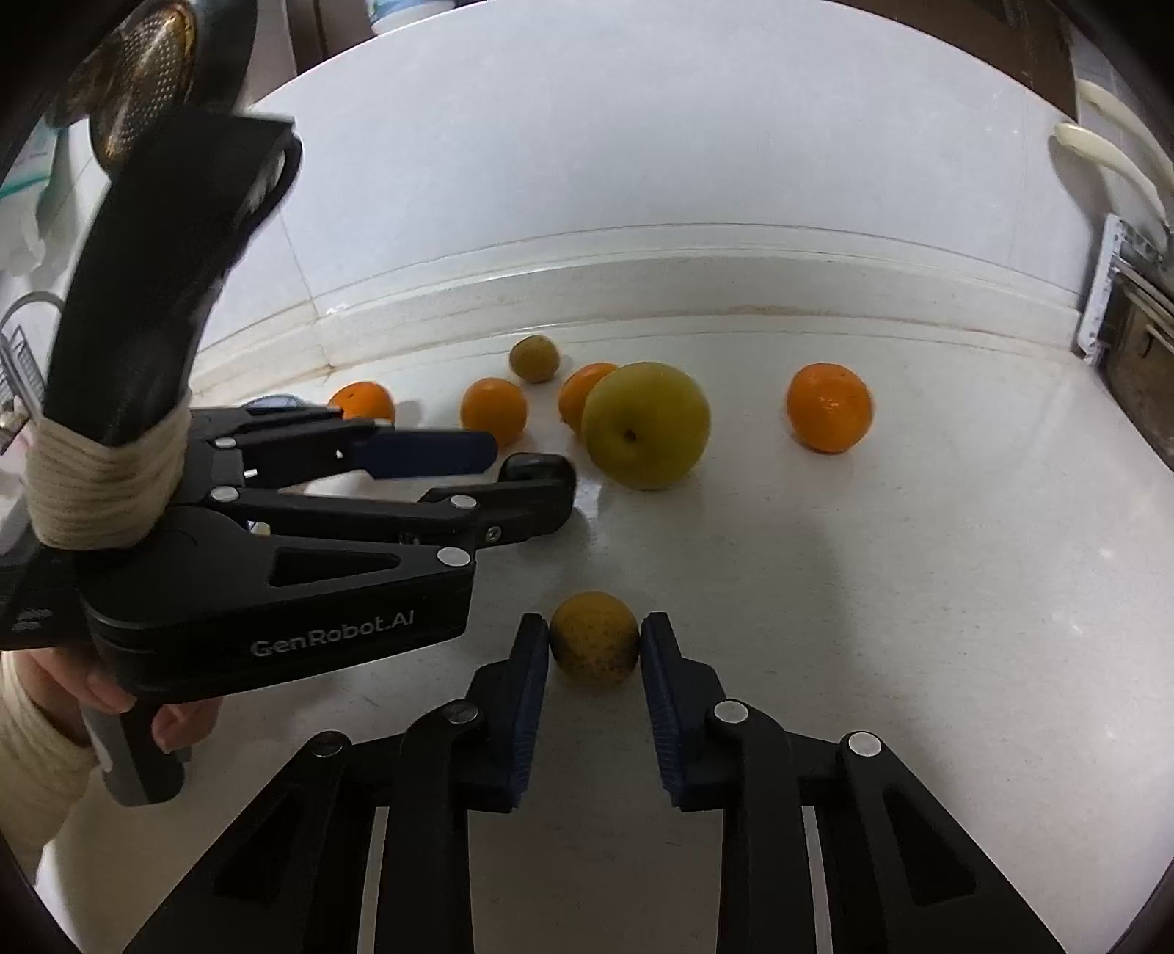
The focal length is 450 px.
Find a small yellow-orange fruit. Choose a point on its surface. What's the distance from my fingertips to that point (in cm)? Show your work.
Where the fingertips would meet: at (597, 629), depth ~ 12.9 cm
Small yellow-orange fruit: at (593, 641), depth ~ 11.5 cm
Forward = object depth - fingertip depth = 11.5 - 12.9 = -1.4 cm
Right of the fingertips ~ -0.1 cm
Down from the fingertips ~ -0.1 cm
Total distance = sqrt(forward**2 + right**2 + down**2) = sqrt((-1.4)**2 + (-0.1)**2 + (-0.1)**2) = 1.4 cm
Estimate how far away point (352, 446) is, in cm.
13.7
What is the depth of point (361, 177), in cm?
21.4
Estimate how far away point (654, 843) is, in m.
0.092
